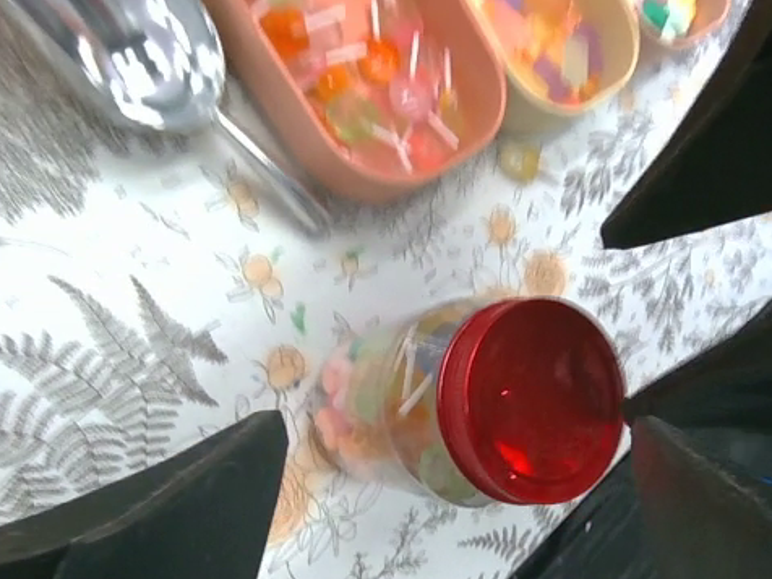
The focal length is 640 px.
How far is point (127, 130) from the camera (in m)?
0.255
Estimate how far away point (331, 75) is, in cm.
28.4
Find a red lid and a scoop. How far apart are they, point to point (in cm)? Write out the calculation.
Red lid: pixel (531, 378), depth ~ 18.7 cm
Scoop: pixel (120, 23), depth ~ 23.4 cm
Difference across the image ~ 19.7 cm
Depth difference = 23.4 - 18.7 = 4.7 cm
Straight-line distance = sqrt(difference across the image**2 + depth difference**2) = sqrt(19.7**2 + 4.7**2) = 20.3 cm
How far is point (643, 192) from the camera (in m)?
0.196
